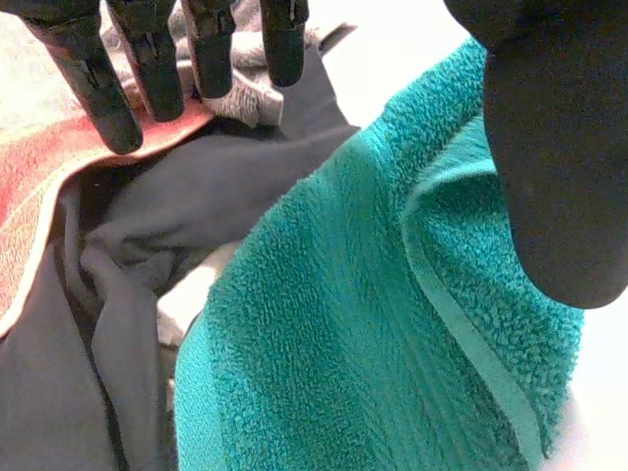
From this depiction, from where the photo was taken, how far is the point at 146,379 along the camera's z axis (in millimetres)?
196

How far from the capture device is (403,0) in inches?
15.57

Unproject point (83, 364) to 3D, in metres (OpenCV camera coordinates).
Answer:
(-0.108, 0.060, 0.203)

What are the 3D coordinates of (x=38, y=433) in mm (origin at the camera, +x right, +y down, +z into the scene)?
(-118, 85, 185)

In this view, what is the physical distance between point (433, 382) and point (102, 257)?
19.2 centimetres

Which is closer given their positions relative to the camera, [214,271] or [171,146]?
[214,271]

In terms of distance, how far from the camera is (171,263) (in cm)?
25.7

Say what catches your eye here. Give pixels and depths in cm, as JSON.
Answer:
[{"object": "dark garment", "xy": [193, 194], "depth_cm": 25.5}]

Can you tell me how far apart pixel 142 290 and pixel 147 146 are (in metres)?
0.14

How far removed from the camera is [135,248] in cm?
25.2

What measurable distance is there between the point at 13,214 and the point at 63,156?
0.09 meters

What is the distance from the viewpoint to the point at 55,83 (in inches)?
22.60

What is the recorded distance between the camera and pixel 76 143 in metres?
0.35

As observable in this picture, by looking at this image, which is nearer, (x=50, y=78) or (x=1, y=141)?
(x=1, y=141)

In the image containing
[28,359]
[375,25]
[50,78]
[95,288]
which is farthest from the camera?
[50,78]

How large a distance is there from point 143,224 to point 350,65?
0.707 feet

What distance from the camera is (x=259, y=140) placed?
321mm

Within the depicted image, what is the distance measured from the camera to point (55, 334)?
0.21 metres
